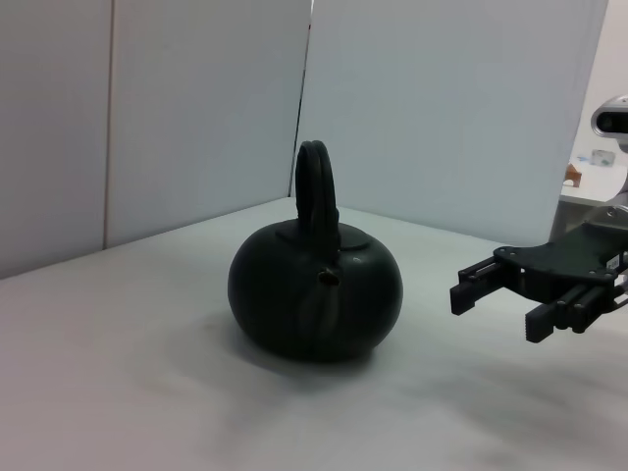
how much farther pixel column 42, row 78 is than the teapot @ column 314, row 288 ... 117 mm
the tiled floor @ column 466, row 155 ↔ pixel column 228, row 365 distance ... tiled floor not found
